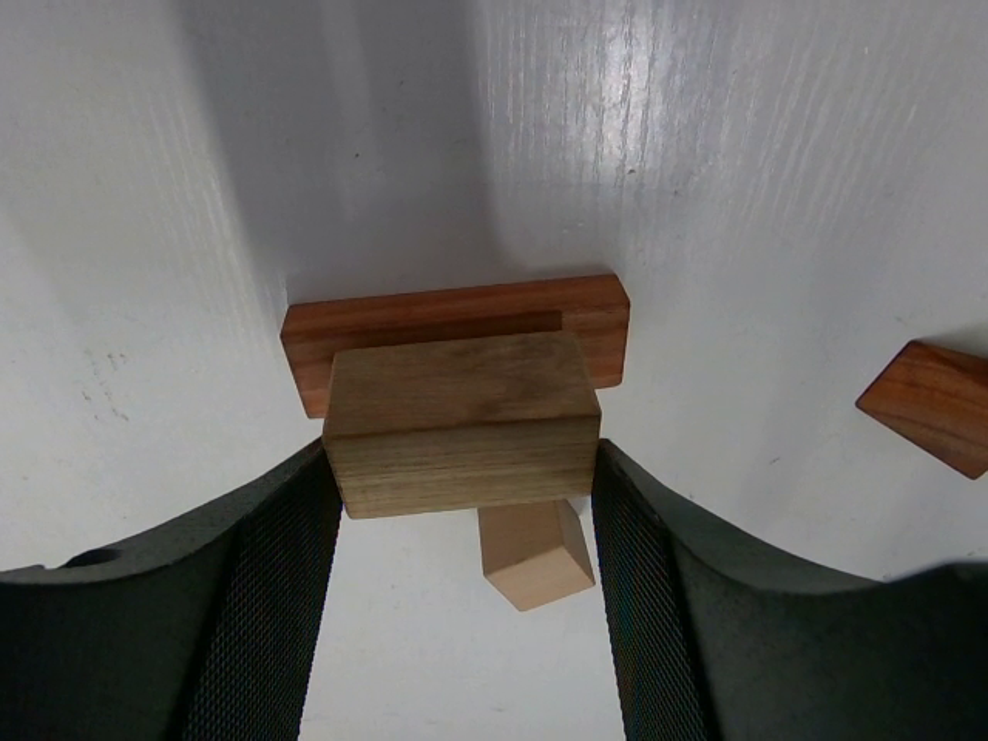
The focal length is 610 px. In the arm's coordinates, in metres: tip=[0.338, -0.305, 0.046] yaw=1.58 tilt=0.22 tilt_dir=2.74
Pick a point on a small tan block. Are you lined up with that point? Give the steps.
Small tan block: pixel (460, 423)
Going straight down, the gripper lands at: (467, 446)
Error right in the picture ≈ -0.002 m
Error up in the picture ≈ 0.021 m
Picture right, in the arm's axes = (cos(yaw), sin(yaw)) = (cos(1.58), sin(1.58)) = (-0.009, 1.000)
Picture up, in the arm's axes = (-sin(yaw), cos(yaw)) = (-1.000, -0.009)
Move = error right * picture right + error up * picture up = -0.002 * (-0.009, 1.000) + 0.021 * (-1.000, -0.009) = (-0.021, -0.002) m
Goal = tip + move = (0.338, -0.305) + (-0.021, -0.002) = (0.317, -0.307) m
Distance to move = sqrt((-0.021)^2 + (-0.002)^2) = 0.021 m
Lined up (within 0.02 m)? 0.021 >= 0.02, so no
